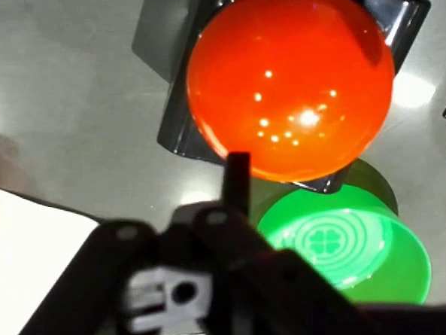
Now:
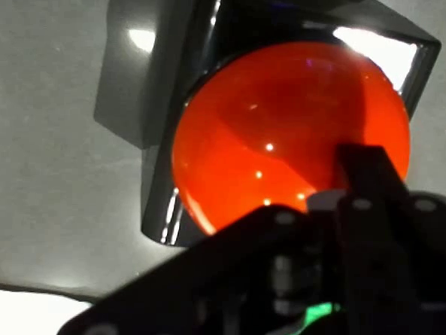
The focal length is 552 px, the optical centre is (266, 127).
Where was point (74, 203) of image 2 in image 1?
[104, 136]
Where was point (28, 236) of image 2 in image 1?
[64, 160]
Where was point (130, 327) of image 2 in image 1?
on the gripper
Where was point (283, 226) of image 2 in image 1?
on the gripper
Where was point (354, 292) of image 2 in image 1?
on the gripper
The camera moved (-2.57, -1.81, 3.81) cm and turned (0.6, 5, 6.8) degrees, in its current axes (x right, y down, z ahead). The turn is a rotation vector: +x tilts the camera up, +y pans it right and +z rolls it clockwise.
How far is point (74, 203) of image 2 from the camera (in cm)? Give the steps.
Match in image 1: (104, 136)
Lens distortion: small
With the camera's turn undone = (104, 136) rotated by (-0.6, -5, -6.8) degrees = (53, 165)
Disparity in y = 165 - 203 = -38 px
Pixels from centre = 165 - 127 = 38 px
Depth = (focal length * move down - pixels from centre * move ahead) / disparity = (552 * (-1.81) - 38 * 3.81) / (-38) = (-999.12 - 144.78) / (-38) = -1143.9 / (-38) = 30.1 cm
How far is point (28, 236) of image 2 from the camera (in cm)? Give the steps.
Match in image 1: (64, 160)
Lens distortion: small
With the camera's turn undone = (64, 160) rotated by (-0.6, -5, -6.8) degrees = (13, 195)
Disparity in y = 195 - 236 = -41 px
Pixels from centre = 195 - 127 = 68 px
Depth = (focal length * move down - pixels from centre * move ahead) / disparity = (552 * (-1.81) - 68 * 3.81) / (-41) = (-999.12 - 259.08) / (-41) = -1258.2 / (-41) = 30.7 cm
